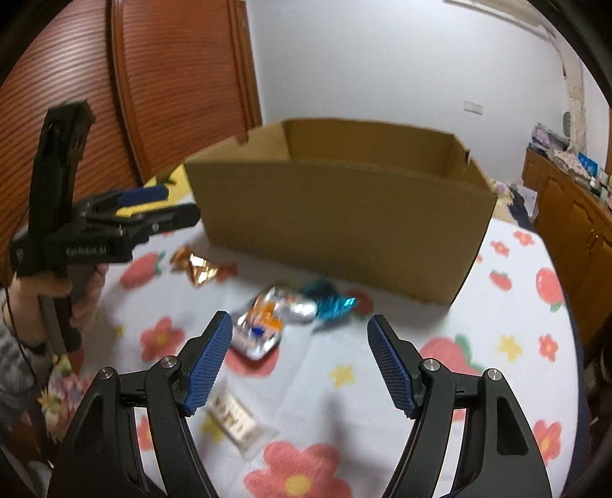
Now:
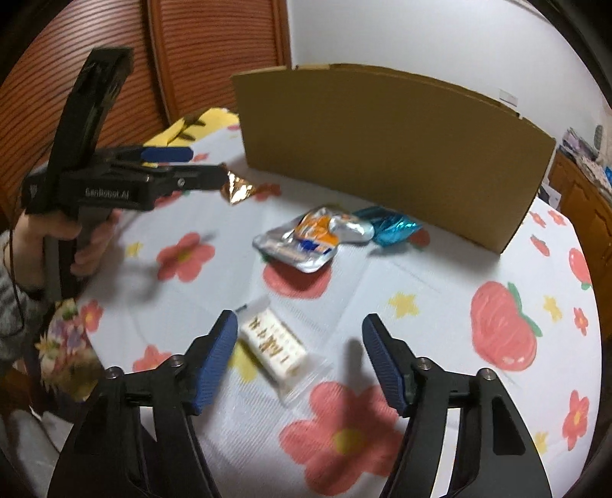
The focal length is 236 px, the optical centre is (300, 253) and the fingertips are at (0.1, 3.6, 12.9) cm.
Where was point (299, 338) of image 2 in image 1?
[250, 412]
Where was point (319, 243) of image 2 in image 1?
[266, 329]
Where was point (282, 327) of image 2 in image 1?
[237, 404]
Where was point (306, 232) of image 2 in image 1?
[255, 319]
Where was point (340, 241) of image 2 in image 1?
[286, 324]
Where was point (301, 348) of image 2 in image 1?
[251, 419]
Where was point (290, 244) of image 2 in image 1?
[243, 329]
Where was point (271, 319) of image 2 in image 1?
[228, 398]
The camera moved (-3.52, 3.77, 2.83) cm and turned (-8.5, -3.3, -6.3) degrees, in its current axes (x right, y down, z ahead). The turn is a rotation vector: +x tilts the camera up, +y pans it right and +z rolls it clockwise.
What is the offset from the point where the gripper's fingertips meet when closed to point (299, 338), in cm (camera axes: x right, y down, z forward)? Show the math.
Match in image 1: (250, 412)
Lens distortion: too large to triangulate
Depth by eye ≈ 13.0 cm
Right of the camera ≈ 0.0 cm
Down from the camera ≈ 4.9 cm
From the fingertips = (right, down, depth) − fingertips = (0.0, 4.9, 13.0) − (0.1, 3.6, 12.9) = (-0.1, 1.3, 0.1) cm
Between the fingers? maybe
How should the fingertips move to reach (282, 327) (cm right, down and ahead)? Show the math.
Match in image 1: (237, 404)
Lens distortion: too large to triangulate
Depth by eye ≈ 12.2 cm
Right of the camera = (x − centre x) × depth ÷ focal length = (282 − 300) × 12.2 ÷ 236 = -0.9 cm
Down from the camera = (y − centre y) × depth ÷ focal length = (327 − 253) × 12.2 ÷ 236 = 3.8 cm
From the fingertips = (right, down, depth) − fingertips = (-0.9, 3.8, 12.2) − (0.1, 3.6, 12.9) = (-1.0, 0.2, -0.7) cm
Between the fingers? yes
